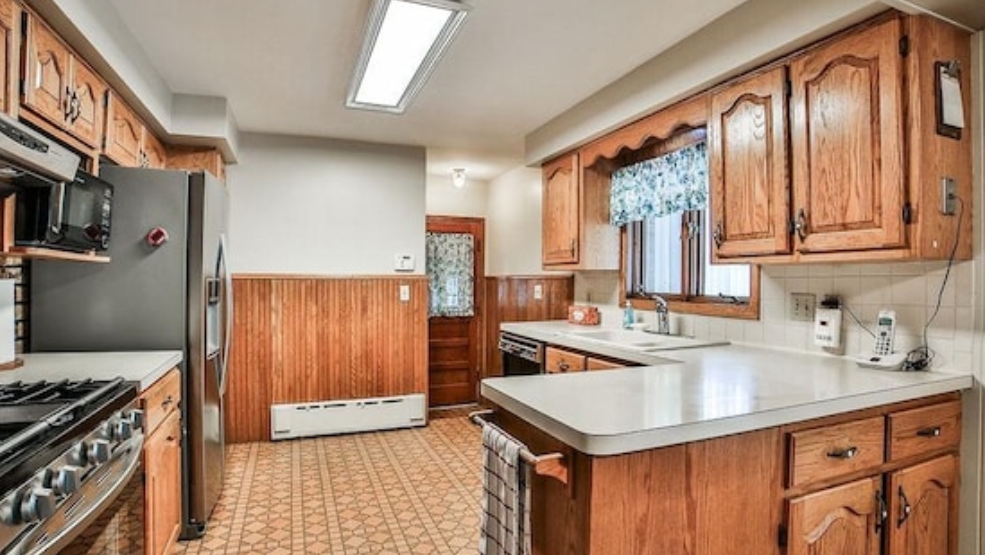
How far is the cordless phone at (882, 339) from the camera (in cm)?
192.8
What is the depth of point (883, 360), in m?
1.895
